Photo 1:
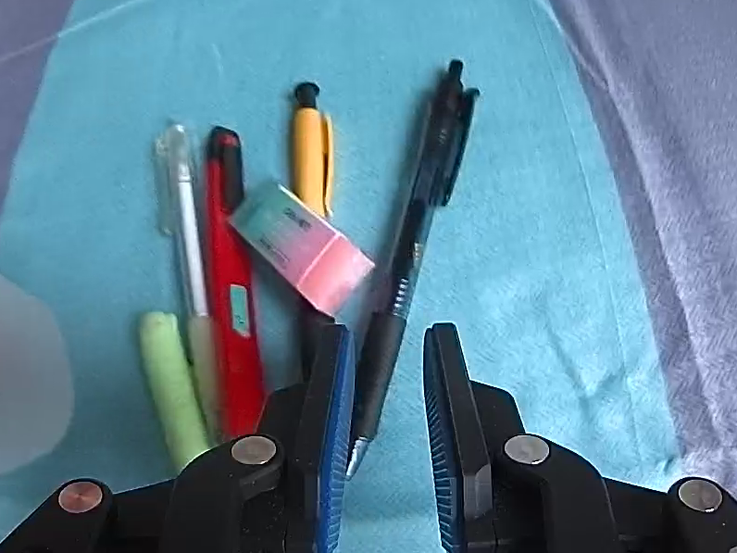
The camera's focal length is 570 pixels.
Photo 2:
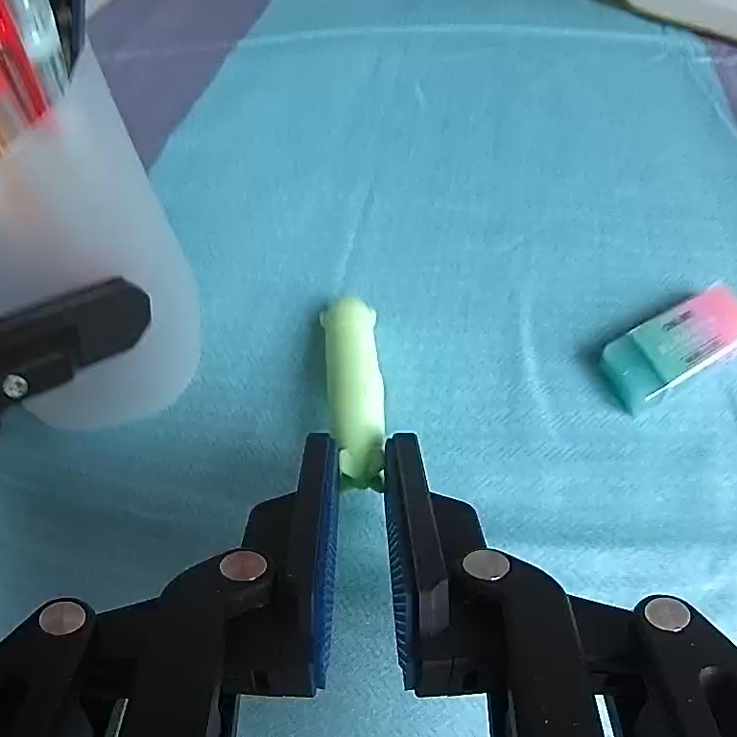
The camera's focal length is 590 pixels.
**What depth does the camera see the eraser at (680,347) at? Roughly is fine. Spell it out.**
Six inches.

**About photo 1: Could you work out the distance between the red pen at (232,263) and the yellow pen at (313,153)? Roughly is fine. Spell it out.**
Two inches.

